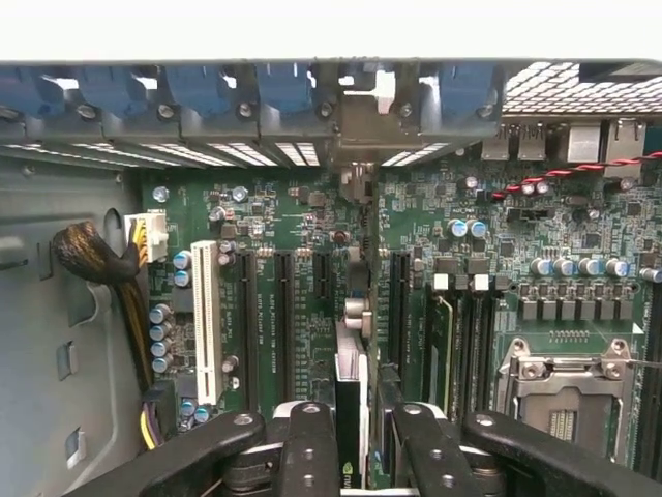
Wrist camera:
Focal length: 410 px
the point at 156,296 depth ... 8.7 in
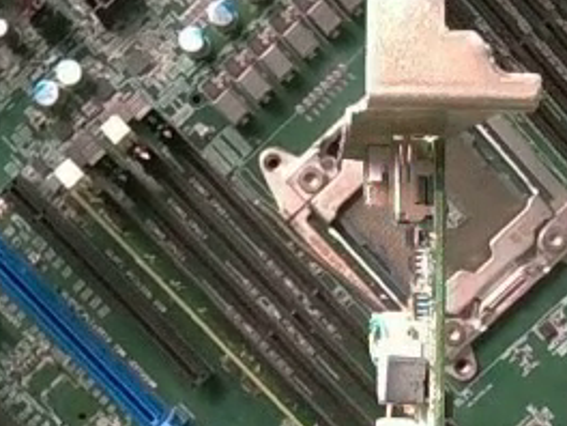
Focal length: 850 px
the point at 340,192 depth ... 11.1 in
